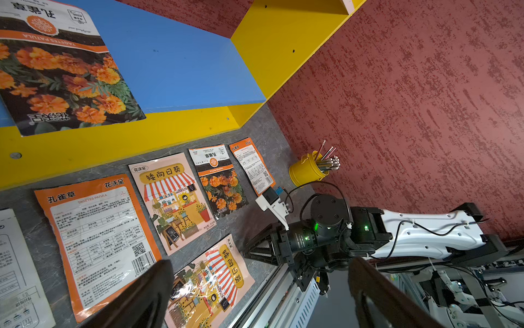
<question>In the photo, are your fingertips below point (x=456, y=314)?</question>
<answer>no</answer>
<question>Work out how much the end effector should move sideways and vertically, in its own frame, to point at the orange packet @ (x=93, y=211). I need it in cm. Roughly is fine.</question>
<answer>26 cm left and 10 cm down</answer>
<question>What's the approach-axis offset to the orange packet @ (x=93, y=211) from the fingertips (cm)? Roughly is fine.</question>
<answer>16 cm</answer>
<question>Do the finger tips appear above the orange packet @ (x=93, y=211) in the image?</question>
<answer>no</answer>
